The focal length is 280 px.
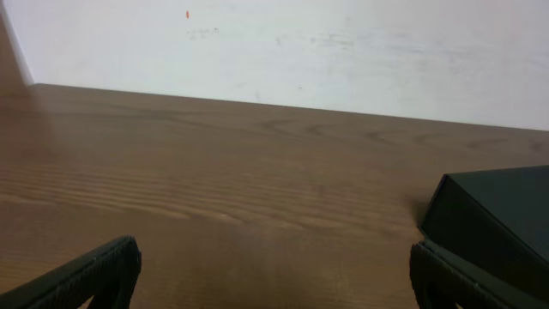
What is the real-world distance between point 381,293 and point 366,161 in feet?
0.760

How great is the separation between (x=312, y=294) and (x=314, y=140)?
290mm

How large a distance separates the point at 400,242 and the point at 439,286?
0.260 m

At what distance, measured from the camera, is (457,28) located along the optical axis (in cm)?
51.2

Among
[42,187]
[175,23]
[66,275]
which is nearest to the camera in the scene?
[66,275]

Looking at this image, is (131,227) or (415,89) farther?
(415,89)

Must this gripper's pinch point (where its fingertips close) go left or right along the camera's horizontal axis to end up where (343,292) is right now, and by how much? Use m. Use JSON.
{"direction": "right", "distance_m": 0.063}

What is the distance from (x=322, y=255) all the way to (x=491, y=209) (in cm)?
16.2

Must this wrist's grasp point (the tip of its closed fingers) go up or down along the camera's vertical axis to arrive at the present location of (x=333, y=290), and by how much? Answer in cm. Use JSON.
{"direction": "down", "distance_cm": 9.3}

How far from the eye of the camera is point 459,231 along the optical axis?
27.4 cm

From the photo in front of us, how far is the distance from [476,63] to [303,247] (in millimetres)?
519

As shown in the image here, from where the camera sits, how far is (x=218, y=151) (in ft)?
1.461

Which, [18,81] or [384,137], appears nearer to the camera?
[384,137]

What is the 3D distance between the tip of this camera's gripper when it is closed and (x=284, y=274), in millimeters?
193

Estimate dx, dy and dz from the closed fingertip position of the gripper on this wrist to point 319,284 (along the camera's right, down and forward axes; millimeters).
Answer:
(42, 89, 169)

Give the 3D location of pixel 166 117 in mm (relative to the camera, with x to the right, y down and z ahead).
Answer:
(-211, -73, 534)

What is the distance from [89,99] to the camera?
571 millimetres

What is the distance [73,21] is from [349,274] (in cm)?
67.3

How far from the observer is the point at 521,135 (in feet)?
1.914

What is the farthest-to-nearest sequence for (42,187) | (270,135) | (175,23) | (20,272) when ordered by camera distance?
(175,23), (270,135), (42,187), (20,272)

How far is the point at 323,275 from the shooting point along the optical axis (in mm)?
272

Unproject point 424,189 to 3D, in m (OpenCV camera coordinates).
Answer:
(0.213, 0.050, 0.401)

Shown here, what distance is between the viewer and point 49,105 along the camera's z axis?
21.19 inches

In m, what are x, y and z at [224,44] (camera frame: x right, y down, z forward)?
(-0.105, -0.221, 0.555)

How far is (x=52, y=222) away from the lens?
301 mm

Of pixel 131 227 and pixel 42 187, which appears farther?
pixel 42 187

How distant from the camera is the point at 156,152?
1.409ft
